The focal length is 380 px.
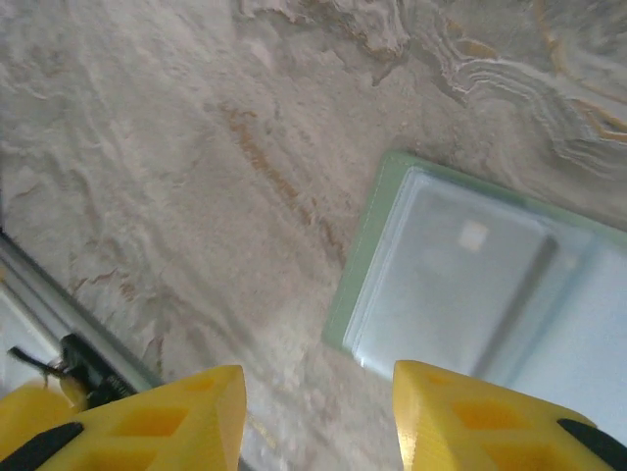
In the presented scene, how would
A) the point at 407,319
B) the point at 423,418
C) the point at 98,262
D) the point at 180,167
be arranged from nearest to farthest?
1. the point at 423,418
2. the point at 407,319
3. the point at 180,167
4. the point at 98,262

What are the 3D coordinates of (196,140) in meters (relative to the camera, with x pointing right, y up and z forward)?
(-0.073, 0.059, 0.236)

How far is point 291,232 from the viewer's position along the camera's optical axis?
8.20 inches

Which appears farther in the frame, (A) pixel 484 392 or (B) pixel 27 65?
(B) pixel 27 65

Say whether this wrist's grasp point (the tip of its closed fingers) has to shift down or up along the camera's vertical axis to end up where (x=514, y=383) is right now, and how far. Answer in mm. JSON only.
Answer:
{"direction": "down", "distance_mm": 24}

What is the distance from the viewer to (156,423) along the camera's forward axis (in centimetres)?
7.2

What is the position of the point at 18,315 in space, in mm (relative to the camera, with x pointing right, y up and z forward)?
(-357, -96, 456)

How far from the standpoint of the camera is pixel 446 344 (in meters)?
0.16

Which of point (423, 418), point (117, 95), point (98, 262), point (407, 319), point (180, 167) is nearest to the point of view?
point (423, 418)

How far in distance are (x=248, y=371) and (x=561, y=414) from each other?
0.21 m

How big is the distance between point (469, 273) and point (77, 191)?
1.057 ft

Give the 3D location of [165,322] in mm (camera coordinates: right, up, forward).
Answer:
(-114, -65, 289)

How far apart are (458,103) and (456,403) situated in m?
0.12

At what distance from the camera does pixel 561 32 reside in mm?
130

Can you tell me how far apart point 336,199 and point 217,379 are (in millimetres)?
123

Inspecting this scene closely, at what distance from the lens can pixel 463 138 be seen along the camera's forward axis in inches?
6.01

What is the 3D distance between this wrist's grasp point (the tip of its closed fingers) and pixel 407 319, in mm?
86

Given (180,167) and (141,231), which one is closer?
(180,167)

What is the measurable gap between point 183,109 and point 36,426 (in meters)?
0.19

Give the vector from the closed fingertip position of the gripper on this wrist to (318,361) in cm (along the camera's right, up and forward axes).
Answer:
(0.1, -3.5, 12.1)

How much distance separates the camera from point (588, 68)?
12.7 centimetres

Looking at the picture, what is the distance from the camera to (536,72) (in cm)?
13.5

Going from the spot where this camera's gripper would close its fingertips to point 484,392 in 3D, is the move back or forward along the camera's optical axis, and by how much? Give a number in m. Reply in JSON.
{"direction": "back", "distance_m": 0.020}

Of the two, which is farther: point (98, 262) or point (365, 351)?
point (98, 262)

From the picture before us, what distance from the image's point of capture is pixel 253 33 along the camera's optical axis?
0.20m

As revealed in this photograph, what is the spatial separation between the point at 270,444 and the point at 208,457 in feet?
0.68

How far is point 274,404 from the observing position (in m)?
0.24
